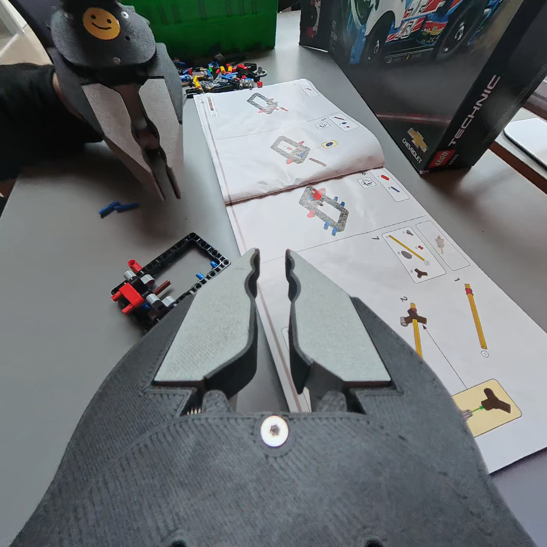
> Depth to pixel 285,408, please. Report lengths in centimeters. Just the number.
15.5
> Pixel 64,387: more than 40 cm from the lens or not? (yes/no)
No
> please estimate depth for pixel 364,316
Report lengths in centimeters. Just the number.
8.5
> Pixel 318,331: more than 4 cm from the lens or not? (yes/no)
Yes
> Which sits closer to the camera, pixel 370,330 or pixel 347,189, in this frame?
pixel 370,330
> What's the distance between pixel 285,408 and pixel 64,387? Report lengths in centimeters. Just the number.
15.9
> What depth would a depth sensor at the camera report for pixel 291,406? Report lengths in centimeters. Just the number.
15.2
